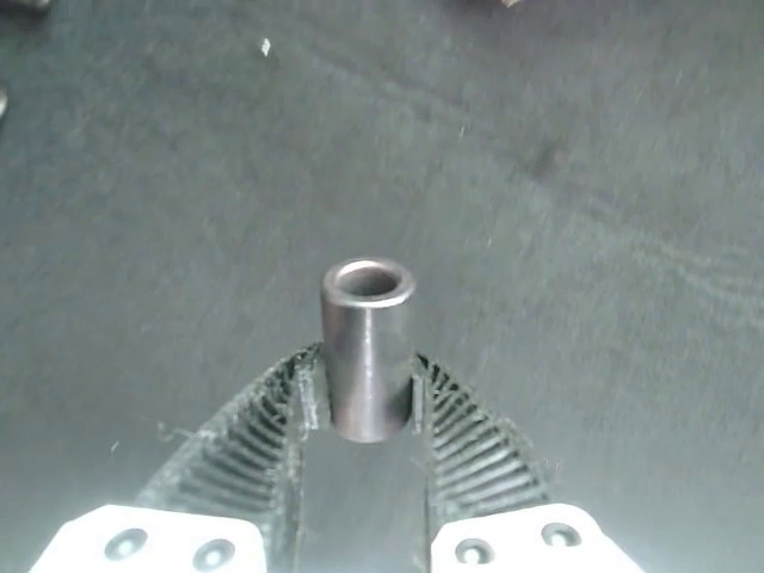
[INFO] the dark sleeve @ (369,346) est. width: 1.9 centimeters
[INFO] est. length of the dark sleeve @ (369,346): 4.2 centimeters
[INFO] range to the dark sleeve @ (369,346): 11.1 centimeters
